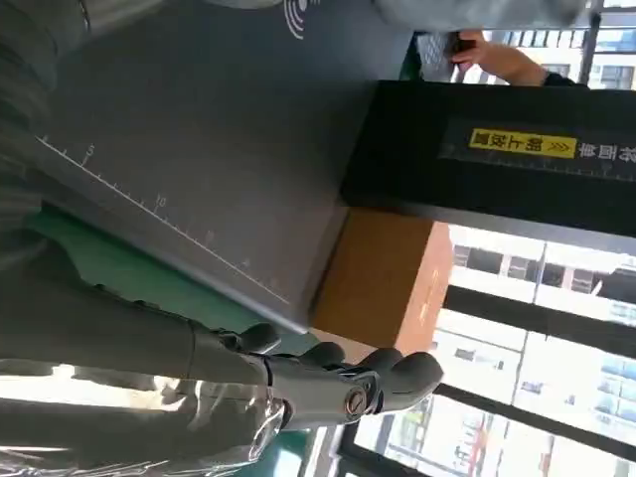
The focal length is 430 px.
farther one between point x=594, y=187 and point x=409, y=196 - point x=409, y=196
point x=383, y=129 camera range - 0.459 m
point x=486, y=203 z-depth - 0.389 m
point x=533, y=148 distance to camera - 0.391 m
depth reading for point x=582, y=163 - 0.369 m
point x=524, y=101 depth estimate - 0.412 m
